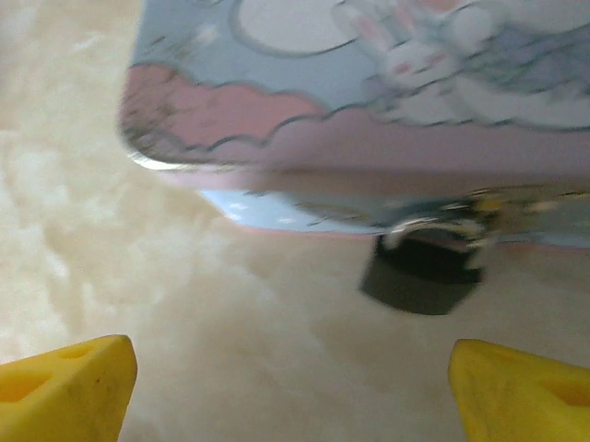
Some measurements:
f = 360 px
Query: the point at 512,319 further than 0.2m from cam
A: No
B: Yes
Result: A: No
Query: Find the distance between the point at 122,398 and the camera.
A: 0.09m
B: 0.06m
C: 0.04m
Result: A: 0.09m
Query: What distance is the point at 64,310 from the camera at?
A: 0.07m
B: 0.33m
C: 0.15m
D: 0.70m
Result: C: 0.15m
